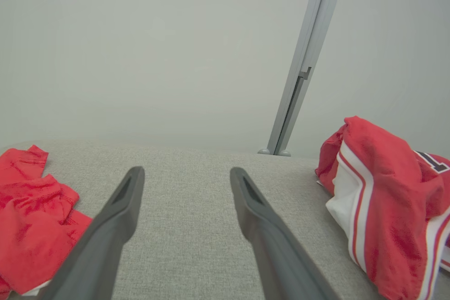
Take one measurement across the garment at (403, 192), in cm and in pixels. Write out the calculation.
Real size ≈ 15.2 cm
Opposite edges: (384, 130), (433, 287)
Apparent size = √((433 − 384)² + (287 − 130)²) = 164 px
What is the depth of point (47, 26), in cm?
58.3
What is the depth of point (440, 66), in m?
0.592
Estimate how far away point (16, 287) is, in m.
0.156
